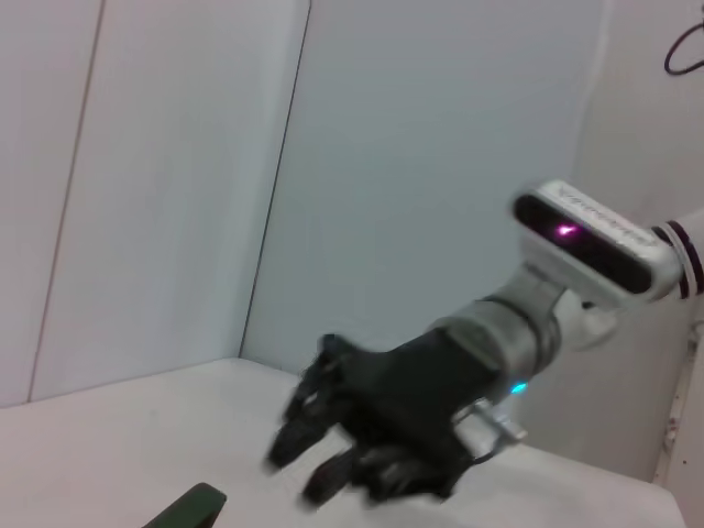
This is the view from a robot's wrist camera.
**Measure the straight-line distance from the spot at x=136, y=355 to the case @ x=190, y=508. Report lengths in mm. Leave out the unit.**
467

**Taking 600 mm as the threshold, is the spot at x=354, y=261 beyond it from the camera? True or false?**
True.

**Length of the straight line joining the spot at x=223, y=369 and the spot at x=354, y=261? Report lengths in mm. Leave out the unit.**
229

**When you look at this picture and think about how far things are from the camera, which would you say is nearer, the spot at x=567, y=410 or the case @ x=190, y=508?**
case @ x=190, y=508

